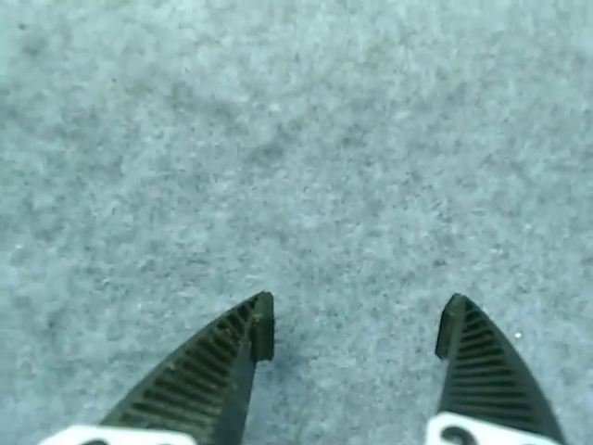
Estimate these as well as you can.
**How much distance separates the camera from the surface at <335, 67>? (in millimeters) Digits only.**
129

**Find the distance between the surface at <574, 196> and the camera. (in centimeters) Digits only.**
13.2

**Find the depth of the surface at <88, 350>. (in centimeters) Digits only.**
12.2

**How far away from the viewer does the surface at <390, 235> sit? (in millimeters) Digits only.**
128

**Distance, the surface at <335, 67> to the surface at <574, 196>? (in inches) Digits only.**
3.3

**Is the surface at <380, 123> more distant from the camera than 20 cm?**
No.

